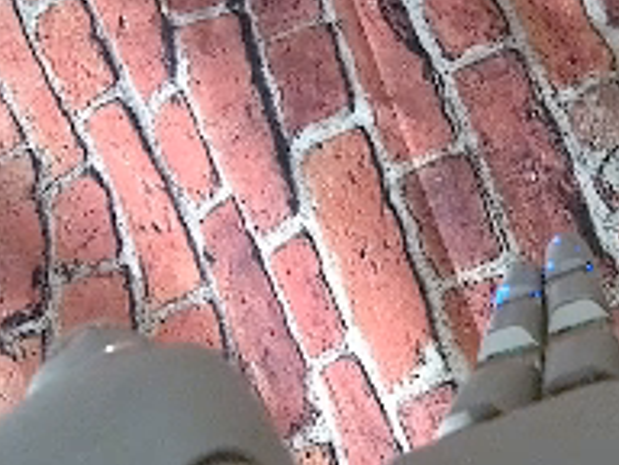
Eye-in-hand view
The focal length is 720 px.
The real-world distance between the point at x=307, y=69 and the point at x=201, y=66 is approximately ninety-five millimetres.
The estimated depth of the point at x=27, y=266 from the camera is seven hundred nine millimetres.
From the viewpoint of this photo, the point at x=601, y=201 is five hundred three millimetres away.
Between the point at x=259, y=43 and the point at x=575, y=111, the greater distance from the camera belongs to the point at x=259, y=43.
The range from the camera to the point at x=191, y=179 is six hundred fifty-four millimetres.
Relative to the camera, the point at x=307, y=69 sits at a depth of six hundred one millimetres.
